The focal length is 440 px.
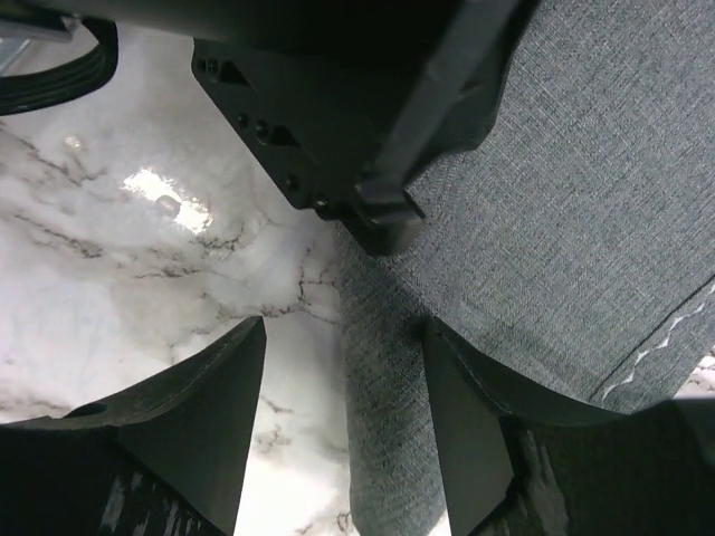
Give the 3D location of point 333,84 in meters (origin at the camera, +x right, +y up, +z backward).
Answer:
(-0.004, 0.028, -0.065)

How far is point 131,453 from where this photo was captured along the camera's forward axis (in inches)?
2.47

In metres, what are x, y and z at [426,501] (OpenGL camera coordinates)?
(0.026, -0.093, -0.174)

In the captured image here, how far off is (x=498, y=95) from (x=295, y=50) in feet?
0.27

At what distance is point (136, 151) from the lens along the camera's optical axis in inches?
6.15

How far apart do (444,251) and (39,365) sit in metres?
0.17

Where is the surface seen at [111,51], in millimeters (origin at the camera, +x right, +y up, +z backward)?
(-82, 72, -143)

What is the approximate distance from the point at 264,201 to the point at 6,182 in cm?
9.1

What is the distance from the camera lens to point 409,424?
16.4cm

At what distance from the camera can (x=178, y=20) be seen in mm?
51

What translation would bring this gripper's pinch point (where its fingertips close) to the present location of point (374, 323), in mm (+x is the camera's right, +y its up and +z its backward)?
(11, 1, -10)

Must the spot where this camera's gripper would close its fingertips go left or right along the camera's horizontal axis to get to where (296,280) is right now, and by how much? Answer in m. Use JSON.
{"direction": "left", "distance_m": 0.020}

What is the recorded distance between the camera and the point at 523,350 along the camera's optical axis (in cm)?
19.9

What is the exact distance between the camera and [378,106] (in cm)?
6.1

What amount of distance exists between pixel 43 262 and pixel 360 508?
0.516 ft

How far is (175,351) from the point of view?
0.18 m

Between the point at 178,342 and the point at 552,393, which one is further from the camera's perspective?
the point at 178,342

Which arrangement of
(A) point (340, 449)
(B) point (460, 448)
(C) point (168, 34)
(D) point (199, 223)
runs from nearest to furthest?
(B) point (460, 448)
(C) point (168, 34)
(D) point (199, 223)
(A) point (340, 449)

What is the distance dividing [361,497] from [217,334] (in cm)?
8.9

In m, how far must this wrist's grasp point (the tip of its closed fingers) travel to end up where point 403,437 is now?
0.05

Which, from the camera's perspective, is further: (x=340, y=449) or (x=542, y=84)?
(x=340, y=449)

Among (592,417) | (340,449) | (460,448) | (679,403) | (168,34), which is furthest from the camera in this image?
(340,449)

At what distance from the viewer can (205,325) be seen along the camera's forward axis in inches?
7.06

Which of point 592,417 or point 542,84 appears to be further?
point 542,84

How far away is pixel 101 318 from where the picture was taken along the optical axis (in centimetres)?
17.4

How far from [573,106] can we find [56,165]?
0.19 m

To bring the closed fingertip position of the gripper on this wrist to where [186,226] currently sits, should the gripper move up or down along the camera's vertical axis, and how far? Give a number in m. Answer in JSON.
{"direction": "up", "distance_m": 0.036}
